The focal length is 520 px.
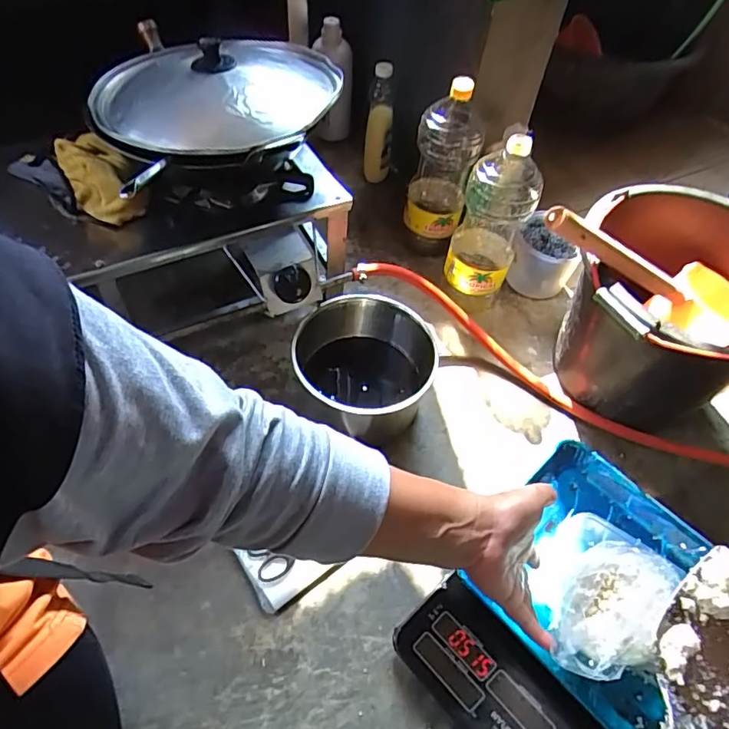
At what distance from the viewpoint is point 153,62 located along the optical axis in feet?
2.330

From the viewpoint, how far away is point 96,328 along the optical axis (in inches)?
8.59

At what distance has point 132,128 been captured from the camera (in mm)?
630

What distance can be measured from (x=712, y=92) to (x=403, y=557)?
1.427 meters

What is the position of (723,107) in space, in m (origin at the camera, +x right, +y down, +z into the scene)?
(0.881, -0.632, 1.272)

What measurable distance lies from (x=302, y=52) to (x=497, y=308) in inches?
19.74

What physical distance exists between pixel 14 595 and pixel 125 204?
1.752 feet

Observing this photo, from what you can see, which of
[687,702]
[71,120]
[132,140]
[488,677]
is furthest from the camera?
[71,120]

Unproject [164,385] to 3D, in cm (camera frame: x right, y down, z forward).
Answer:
(-9.6, 1.0, 24.8)

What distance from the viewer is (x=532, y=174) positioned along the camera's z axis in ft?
2.366

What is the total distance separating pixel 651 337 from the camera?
57.4 cm

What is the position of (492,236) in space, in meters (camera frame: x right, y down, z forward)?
(0.210, -0.210, 0.852)

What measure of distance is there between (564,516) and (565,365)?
0.283 m

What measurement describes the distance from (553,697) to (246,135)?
27.26 inches

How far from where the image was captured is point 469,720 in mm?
536

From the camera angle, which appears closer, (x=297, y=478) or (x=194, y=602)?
(x=297, y=478)

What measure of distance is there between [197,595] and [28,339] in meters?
0.529

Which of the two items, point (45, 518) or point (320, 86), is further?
point (320, 86)

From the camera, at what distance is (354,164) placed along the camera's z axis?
1091 millimetres

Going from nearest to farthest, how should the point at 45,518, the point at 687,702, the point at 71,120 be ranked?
the point at 45,518
the point at 687,702
the point at 71,120

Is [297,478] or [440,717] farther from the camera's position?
[440,717]

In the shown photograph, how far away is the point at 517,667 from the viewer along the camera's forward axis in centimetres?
53.2

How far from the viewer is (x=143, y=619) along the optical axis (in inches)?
23.44
